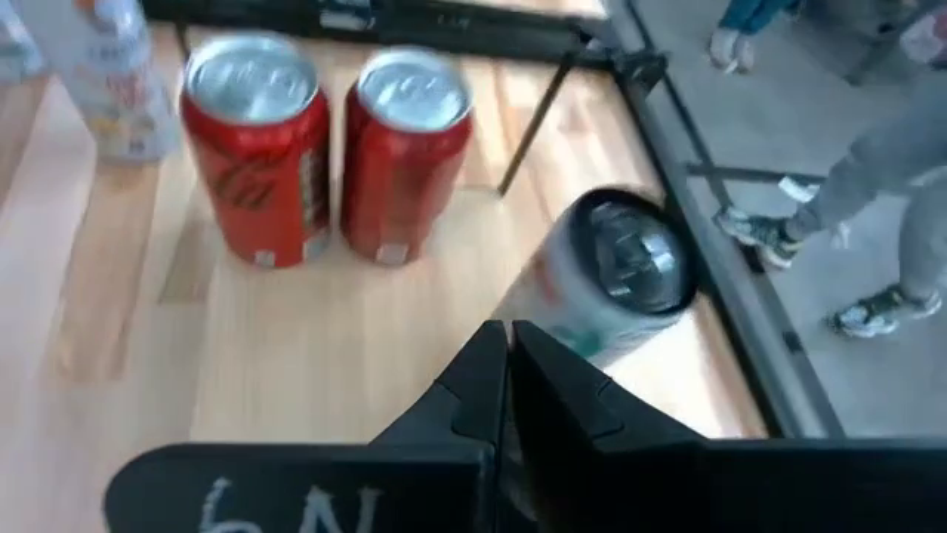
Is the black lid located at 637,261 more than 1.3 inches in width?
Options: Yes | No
Yes
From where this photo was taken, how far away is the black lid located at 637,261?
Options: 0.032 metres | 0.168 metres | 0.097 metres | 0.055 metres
0.168 metres
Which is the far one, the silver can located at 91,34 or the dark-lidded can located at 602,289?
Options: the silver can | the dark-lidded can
the silver can
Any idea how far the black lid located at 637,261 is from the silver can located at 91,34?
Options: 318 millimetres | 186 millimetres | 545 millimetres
318 millimetres
